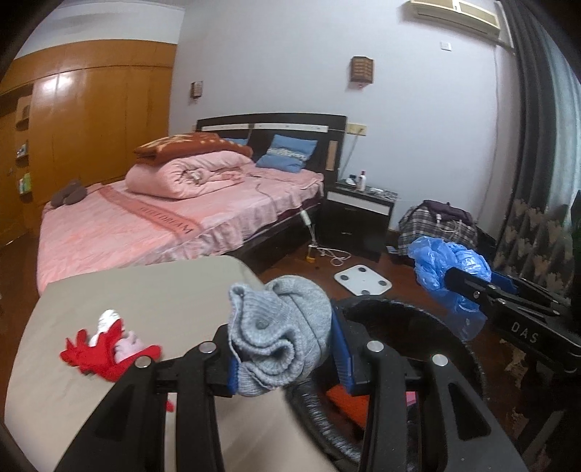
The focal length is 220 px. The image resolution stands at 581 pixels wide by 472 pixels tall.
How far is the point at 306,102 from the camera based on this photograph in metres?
1.69

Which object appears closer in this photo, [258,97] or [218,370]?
[218,370]

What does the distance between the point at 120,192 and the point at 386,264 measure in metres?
2.03

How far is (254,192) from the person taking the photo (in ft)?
4.22

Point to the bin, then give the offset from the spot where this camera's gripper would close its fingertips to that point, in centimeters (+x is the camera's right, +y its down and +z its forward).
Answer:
[417, 326], offset (25.6, 12.6, 24.6)

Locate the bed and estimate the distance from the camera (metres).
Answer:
(163, 217), 0.868 metres

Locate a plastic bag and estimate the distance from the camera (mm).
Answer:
(435, 261), 165 mm

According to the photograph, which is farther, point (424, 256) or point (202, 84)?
point (202, 84)

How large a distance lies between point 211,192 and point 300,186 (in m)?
0.62

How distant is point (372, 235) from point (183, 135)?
1.46 meters

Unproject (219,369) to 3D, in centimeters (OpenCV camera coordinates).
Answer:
(-2.6, 4.4, 6.9)

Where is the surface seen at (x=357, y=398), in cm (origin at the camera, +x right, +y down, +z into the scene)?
(11.7, 26.5, 31.1)

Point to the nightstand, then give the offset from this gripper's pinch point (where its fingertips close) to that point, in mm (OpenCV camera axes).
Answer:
[359,214], offset (477, -261, 1351)

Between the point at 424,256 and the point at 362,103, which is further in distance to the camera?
the point at 362,103

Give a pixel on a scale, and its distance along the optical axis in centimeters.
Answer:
(363,277), 134.4 centimeters

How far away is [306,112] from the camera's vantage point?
1731 mm

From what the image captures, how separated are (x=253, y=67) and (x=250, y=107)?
497 mm

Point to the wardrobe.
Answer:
(90, 120)

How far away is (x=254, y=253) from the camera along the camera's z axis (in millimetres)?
1193

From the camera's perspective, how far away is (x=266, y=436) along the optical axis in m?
0.19

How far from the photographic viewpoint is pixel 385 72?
1.26 m

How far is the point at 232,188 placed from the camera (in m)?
1.30

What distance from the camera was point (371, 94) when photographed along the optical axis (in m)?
1.40
